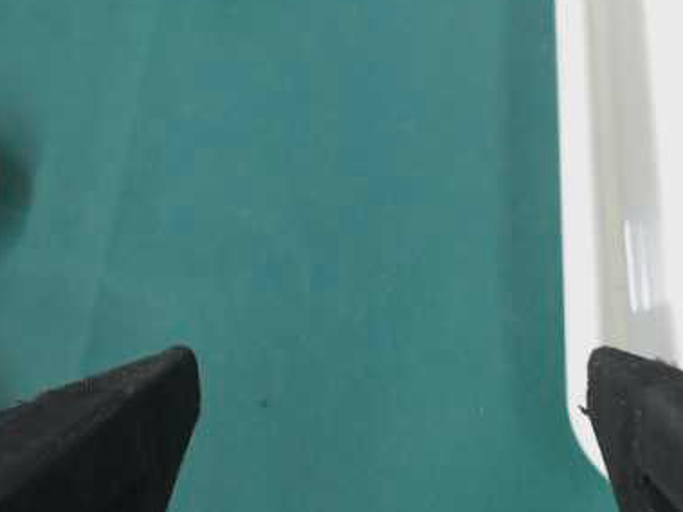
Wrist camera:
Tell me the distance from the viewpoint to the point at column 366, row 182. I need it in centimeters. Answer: ~39.7 cm
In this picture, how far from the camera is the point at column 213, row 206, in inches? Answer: ~15.4 in
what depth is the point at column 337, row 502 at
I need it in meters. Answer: ~0.328 m
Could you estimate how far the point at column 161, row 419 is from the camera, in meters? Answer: ~0.140 m
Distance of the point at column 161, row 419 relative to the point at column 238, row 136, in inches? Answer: ~10.8 in
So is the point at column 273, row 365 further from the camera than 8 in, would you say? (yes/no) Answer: yes
